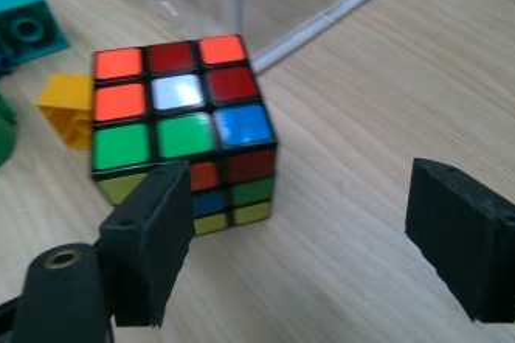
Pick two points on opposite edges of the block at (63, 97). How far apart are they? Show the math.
Physical span ≈ 3.1 cm
Opposite edges: (63, 138), (64, 73)
Span in the image = √((64 - 63)² + (138 - 73)²) = 65 px
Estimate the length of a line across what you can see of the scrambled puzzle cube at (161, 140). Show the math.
Physical span ≈ 5.1 cm
Opposite edges: (92, 149), (272, 127)
Span in the image = √((272 - 92)² + (149 - 127)²) = 181 px
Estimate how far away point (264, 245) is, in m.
0.145
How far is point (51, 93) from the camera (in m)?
0.142
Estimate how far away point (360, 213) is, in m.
0.155
